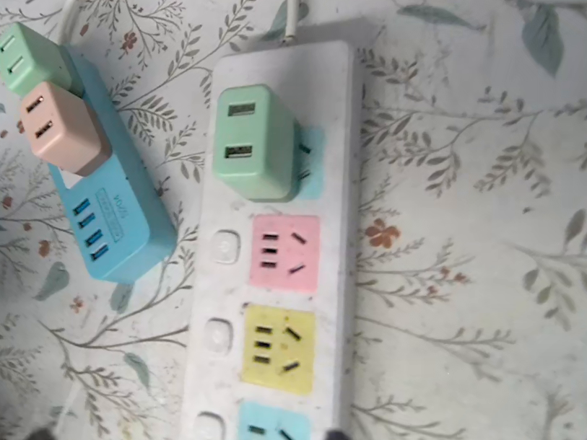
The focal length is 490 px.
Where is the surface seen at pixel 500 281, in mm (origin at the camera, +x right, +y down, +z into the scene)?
(88, 24, 245)

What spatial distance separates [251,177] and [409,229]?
93 mm

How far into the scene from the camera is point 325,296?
0.23 metres

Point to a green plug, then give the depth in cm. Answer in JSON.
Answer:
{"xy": [252, 145], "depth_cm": 20.4}

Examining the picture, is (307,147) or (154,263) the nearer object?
(307,147)

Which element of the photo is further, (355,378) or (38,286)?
(38,286)

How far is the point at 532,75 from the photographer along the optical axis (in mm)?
253

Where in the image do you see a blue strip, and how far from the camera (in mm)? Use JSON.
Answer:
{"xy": [122, 221], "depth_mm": 270}

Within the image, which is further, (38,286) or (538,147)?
(38,286)

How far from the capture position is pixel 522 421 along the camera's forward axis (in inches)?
9.27

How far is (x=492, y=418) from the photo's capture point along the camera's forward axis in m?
0.24

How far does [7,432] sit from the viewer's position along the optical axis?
1.011ft

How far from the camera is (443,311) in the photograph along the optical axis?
0.25 m

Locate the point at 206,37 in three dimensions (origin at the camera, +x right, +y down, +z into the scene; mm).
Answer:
(-59, -113, 308)

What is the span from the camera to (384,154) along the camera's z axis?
0.27 metres

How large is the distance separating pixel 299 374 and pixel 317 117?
115 millimetres

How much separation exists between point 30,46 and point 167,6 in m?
0.10

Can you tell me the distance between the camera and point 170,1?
32.2cm

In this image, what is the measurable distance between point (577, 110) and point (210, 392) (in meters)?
0.21
